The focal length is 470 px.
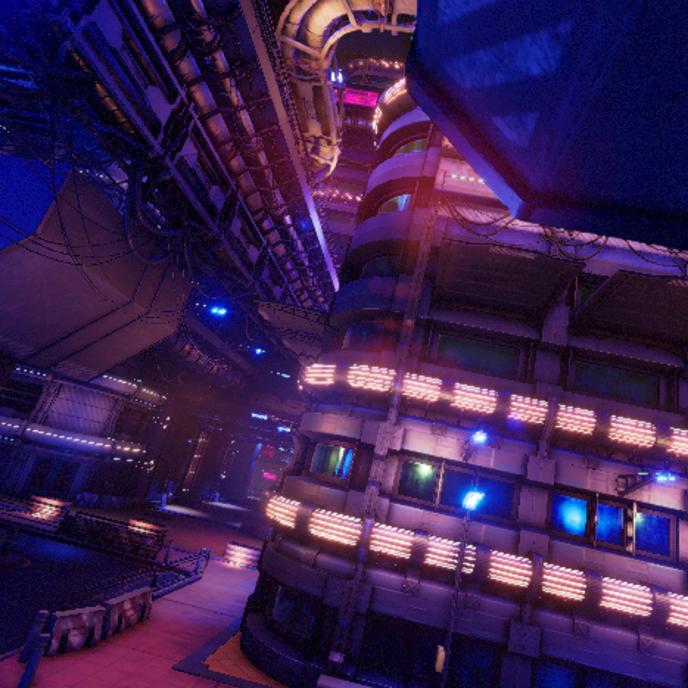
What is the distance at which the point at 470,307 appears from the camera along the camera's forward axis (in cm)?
1656

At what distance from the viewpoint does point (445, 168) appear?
1745cm

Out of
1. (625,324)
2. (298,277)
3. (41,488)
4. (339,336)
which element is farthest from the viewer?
(41,488)

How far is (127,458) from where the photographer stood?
138 ft

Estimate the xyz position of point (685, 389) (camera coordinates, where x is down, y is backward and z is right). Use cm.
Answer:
(160, -1546, 1201)

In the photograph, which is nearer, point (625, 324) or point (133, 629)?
point (625, 324)

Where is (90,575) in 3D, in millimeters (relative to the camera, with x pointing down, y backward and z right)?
(9552, -21822, -10398)

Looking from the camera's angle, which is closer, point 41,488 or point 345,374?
point 345,374

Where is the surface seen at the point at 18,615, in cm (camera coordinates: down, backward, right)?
(822, -1637, -984)

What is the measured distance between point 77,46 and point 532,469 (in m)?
17.2

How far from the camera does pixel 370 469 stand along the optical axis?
16.0 m

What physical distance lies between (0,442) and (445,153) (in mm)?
36877

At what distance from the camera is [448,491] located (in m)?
15.9

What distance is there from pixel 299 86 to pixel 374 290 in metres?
13.2

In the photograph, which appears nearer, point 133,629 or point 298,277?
point 133,629

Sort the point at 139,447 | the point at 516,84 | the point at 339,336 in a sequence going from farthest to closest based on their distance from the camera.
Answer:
the point at 139,447
the point at 339,336
the point at 516,84

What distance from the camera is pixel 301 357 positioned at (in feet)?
107

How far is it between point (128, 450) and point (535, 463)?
35339 millimetres

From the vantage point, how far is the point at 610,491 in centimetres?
1455

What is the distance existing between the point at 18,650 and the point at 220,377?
2480cm

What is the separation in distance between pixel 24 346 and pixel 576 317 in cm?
2155

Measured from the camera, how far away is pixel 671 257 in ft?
54.0

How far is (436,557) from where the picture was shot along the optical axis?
549 inches
